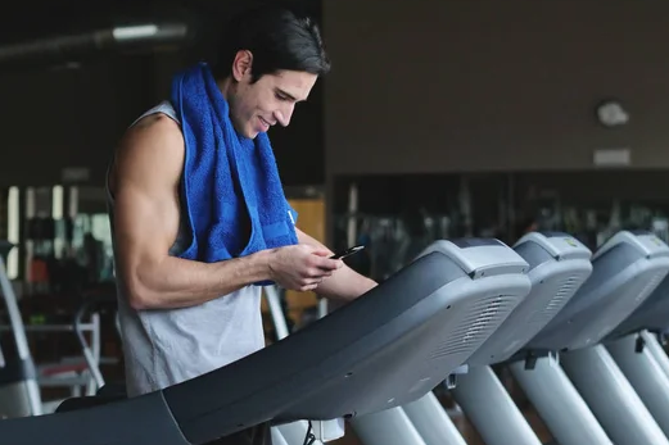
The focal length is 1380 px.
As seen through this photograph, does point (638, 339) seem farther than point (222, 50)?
Yes

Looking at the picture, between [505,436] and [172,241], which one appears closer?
[172,241]

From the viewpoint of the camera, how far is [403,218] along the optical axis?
1028cm

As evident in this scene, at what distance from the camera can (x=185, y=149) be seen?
2015mm

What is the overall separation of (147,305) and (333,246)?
333 inches

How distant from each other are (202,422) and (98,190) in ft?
32.1

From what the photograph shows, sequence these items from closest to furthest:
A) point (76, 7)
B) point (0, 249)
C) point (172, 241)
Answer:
point (172, 241) < point (0, 249) < point (76, 7)

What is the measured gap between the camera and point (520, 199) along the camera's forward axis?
401 inches

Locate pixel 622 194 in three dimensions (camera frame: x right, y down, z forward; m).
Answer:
(2.07, -0.20, 9.94)

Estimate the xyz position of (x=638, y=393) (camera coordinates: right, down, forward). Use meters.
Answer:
(0.87, 0.49, 3.95)

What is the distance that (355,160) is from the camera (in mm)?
10381

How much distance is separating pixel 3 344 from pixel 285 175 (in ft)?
8.41

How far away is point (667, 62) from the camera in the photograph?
9821 mm

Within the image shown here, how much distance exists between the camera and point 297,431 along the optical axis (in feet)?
9.59

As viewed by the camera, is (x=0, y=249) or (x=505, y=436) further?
(x=0, y=249)

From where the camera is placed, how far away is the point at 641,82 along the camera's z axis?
32.4 ft

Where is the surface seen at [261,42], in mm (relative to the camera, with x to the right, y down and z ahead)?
(-109, -268, 2051)

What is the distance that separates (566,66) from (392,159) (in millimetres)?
1448

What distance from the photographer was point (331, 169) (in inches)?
411

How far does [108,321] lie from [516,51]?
12.3 feet

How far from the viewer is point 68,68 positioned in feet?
37.8

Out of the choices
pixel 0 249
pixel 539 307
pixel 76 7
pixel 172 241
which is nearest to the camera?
pixel 172 241

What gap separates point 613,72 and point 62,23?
13.1 feet
